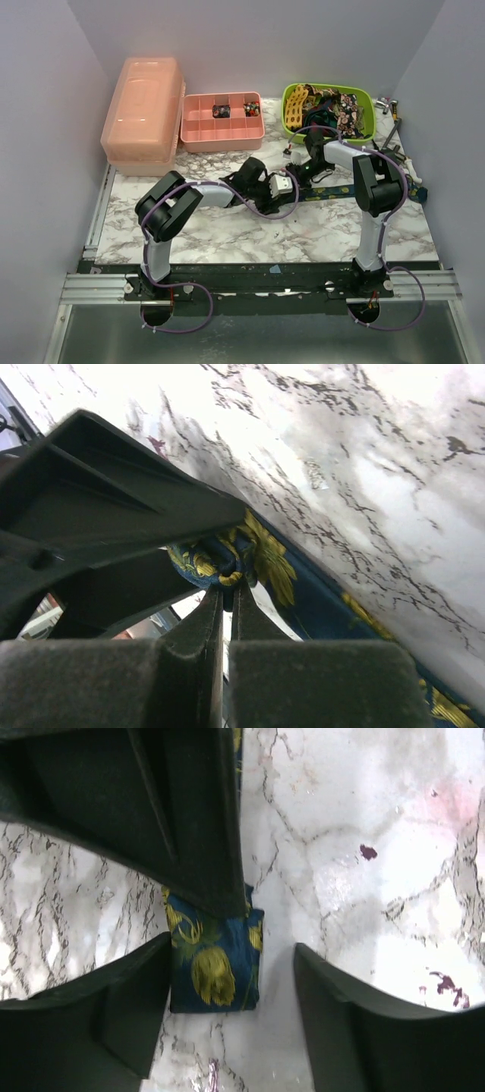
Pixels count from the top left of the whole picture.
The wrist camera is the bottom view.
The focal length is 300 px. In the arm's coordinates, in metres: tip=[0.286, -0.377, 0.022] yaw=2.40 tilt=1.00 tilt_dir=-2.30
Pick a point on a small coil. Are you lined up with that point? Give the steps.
Small coil: pixel (215, 959)
Spot straight below the gripper: (231, 950)
Gap right in the image: about -0.005 m
Gap up in the image: about -0.003 m
Image right, in the arm's axes = (cos(yaw), sin(yaw)) = (cos(2.40), sin(2.40)) = (-0.737, 0.675)
Image up, in the arm's axes = (-sin(yaw), cos(yaw)) = (-0.675, -0.737)
Move = gap right * image right + gap up * image up = -0.005 * (-0.737, 0.675) + (-0.003) * (-0.675, -0.737) = (0.006, -0.001) m
Target = tip + move = (0.286, -0.377) + (0.006, -0.001) = (0.292, -0.378) m
Distance to move = sqrt(0.006^2 + (-0.001)^2) = 0.006 m
Lined up (within 0.02 m)? 0.006 < 0.02, so yes
